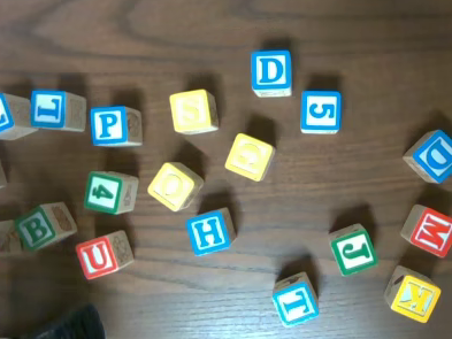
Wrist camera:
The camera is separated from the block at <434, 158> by 28 cm.
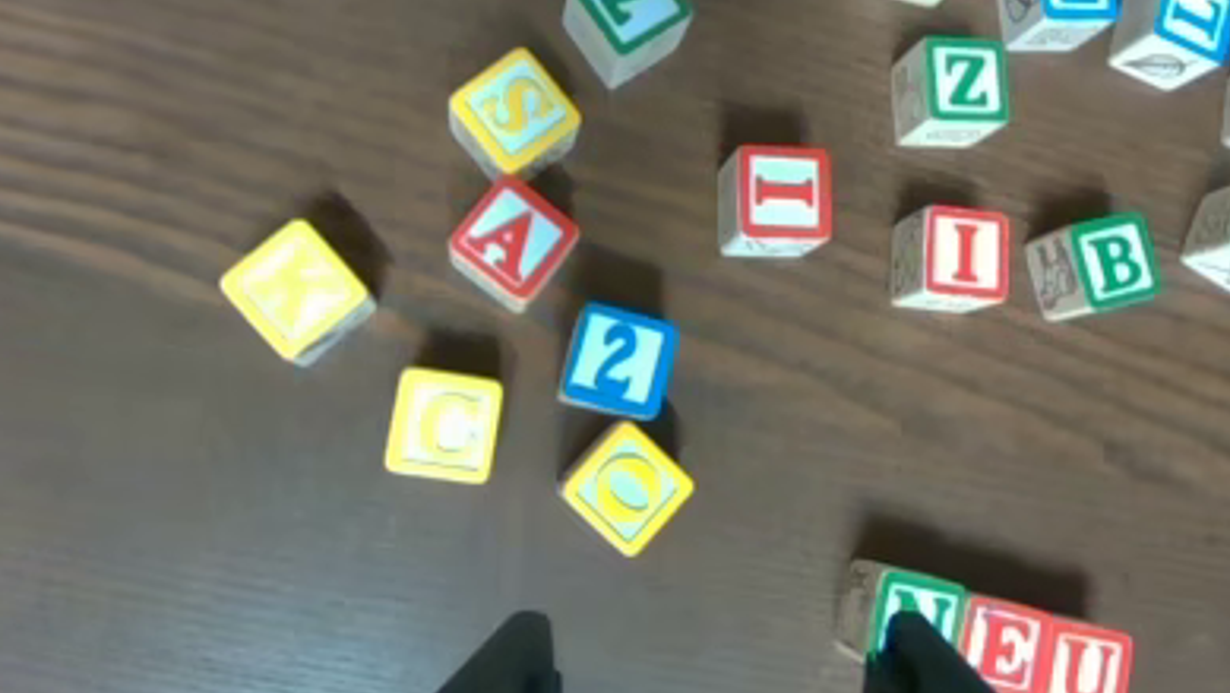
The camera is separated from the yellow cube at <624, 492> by 31 cm.
